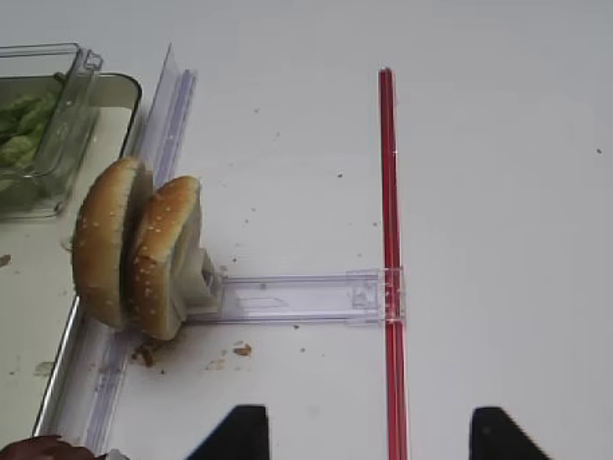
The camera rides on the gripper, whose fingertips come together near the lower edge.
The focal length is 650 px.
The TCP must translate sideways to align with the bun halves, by 11 centimeters left.
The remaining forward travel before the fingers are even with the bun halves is 20 centimeters.
